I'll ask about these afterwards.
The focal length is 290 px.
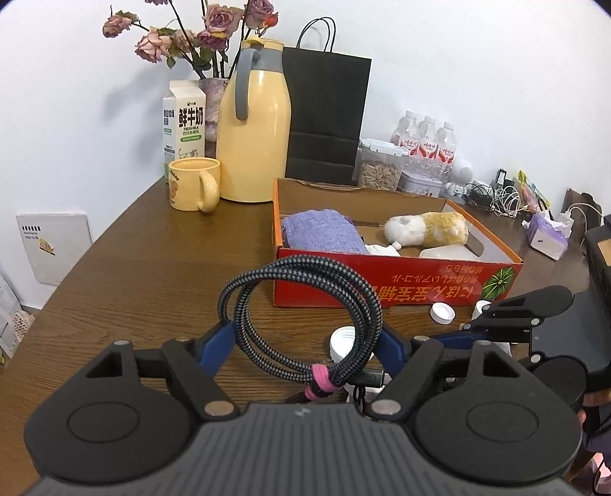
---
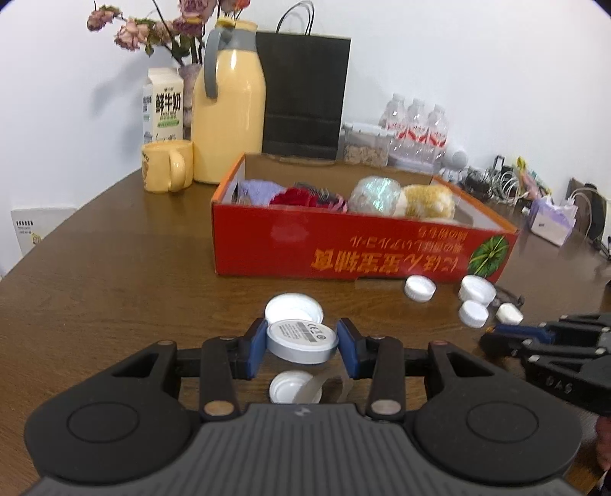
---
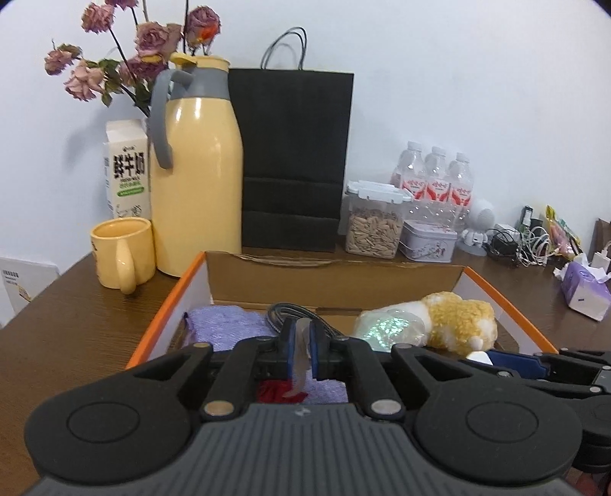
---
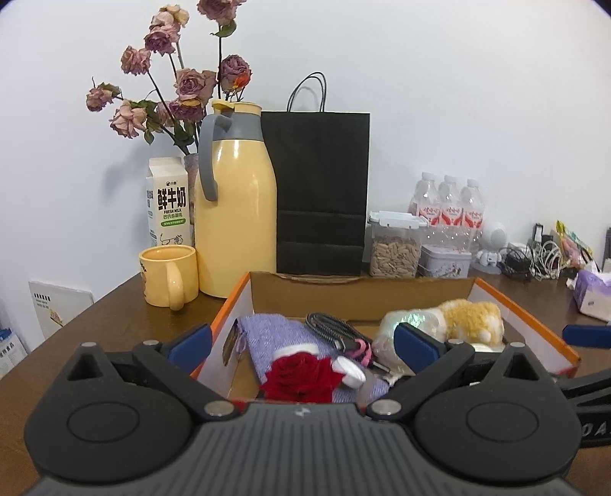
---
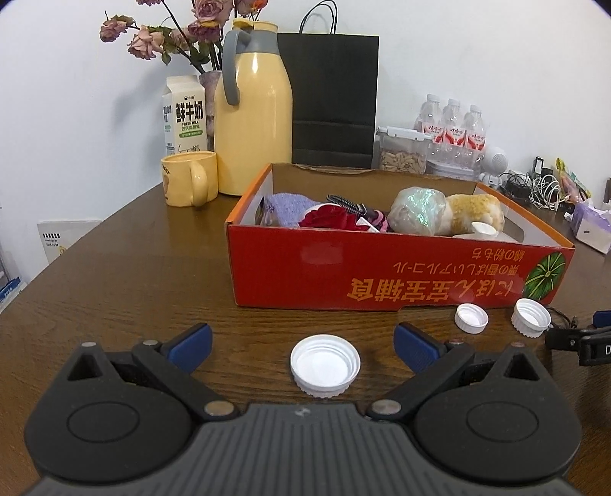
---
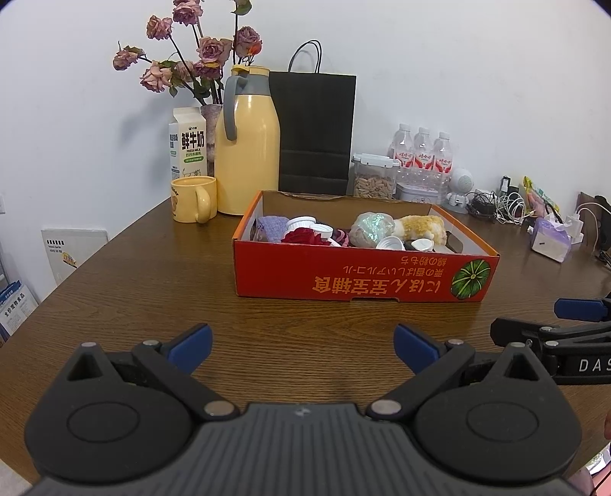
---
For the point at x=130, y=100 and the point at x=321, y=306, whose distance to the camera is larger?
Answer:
point at x=130, y=100
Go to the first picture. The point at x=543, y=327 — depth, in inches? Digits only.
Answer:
5.9
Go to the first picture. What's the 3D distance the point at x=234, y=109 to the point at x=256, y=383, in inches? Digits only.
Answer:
16.8
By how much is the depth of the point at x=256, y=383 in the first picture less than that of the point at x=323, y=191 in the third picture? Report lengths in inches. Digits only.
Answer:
11.0
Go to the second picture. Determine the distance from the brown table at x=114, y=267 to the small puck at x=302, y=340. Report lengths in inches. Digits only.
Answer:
9.0
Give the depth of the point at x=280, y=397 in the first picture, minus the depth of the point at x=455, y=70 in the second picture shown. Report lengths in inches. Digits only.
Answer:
-16.0
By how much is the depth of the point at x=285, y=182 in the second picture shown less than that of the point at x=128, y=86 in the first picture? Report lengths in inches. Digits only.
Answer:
5.2
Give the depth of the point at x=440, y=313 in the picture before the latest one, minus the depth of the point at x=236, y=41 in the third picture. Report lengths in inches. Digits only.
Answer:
-9.7
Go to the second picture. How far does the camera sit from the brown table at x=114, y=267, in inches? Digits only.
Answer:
9.7
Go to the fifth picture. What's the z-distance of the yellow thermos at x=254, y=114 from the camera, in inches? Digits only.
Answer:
16.1
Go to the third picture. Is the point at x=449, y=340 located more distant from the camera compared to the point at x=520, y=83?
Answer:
nope
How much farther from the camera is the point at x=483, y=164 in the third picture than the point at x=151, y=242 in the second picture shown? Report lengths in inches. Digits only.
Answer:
11.4
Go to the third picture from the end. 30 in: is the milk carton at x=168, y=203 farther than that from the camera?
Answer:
nope
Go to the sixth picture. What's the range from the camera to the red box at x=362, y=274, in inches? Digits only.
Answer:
12.2
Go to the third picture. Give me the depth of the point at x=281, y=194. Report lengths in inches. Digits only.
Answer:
19.5
